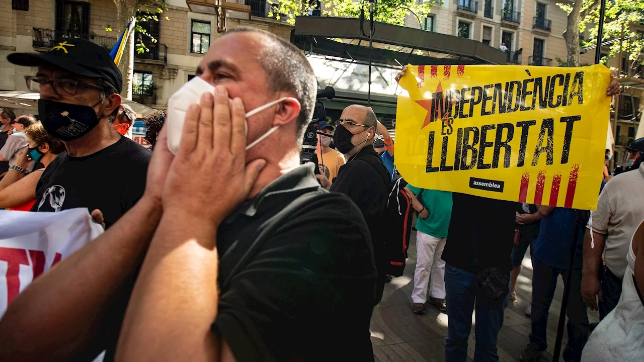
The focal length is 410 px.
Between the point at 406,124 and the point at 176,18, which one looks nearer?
the point at 406,124

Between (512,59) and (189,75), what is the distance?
23.7m

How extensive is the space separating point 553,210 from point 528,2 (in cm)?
3428

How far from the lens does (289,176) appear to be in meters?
1.09

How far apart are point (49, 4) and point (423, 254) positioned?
83.5 feet

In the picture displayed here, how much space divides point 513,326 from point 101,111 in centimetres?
443

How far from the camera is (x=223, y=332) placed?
799mm

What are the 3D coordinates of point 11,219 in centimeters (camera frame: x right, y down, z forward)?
(-98, 12, 129)

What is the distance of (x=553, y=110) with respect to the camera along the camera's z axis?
109 inches

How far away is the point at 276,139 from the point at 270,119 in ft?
0.20

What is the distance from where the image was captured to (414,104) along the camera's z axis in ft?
10.4

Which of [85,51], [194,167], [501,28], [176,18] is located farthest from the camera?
[501,28]

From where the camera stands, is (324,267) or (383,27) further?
(383,27)

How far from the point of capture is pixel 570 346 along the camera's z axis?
359cm

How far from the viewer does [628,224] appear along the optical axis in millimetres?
2906

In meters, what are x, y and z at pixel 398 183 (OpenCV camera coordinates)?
(0.68, 0.02, 3.66)

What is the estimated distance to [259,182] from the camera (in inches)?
44.1

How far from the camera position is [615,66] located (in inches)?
1303

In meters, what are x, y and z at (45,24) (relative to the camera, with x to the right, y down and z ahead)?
(-14.85, -8.39, 21.95)

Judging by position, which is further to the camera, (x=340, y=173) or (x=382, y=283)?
(x=340, y=173)

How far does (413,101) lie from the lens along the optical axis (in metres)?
3.16

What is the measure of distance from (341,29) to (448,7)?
2058cm

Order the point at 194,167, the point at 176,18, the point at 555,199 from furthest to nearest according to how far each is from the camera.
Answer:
the point at 176,18 > the point at 555,199 > the point at 194,167
